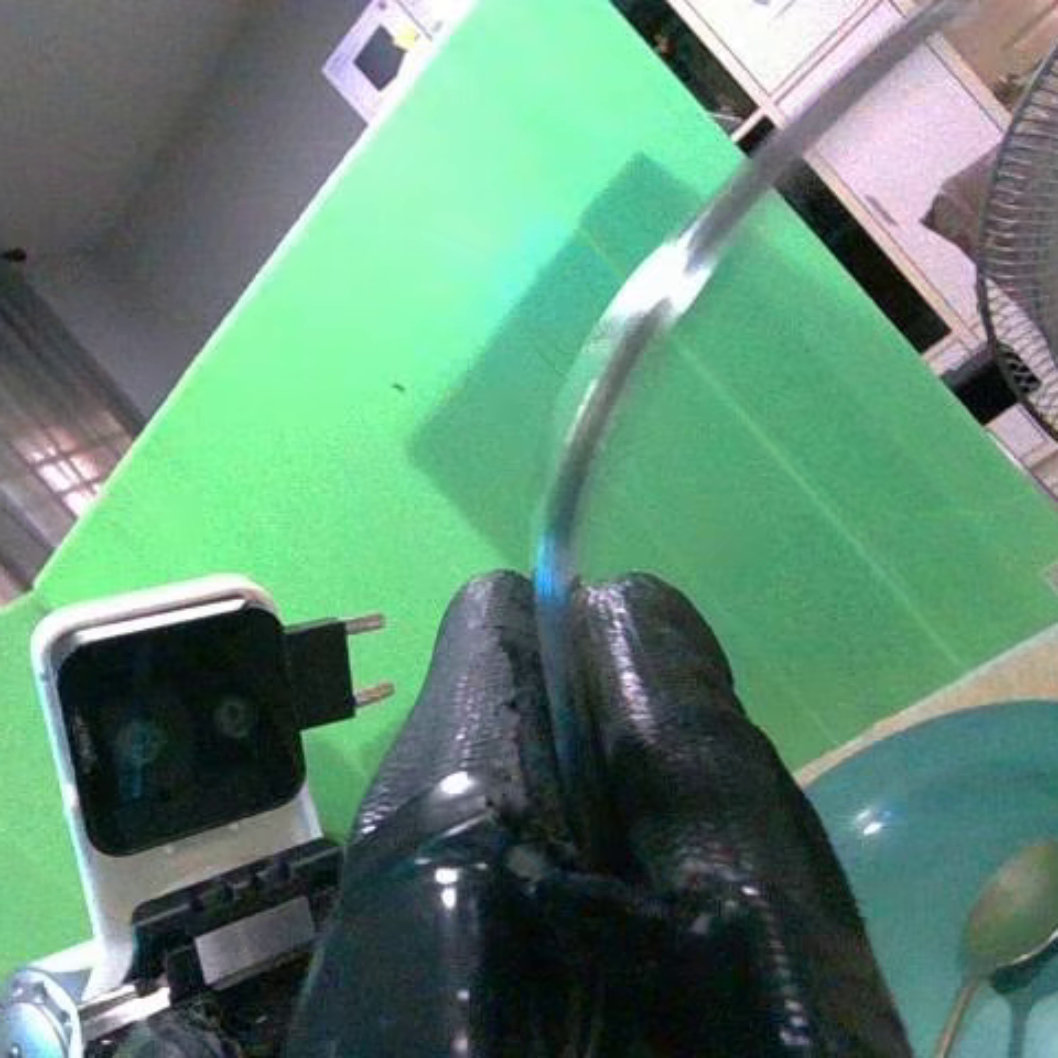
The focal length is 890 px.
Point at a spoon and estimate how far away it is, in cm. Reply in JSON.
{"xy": [1003, 913], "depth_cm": 32.6}
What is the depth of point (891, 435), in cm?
48.0
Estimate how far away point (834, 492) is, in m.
0.50
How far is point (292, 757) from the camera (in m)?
0.19
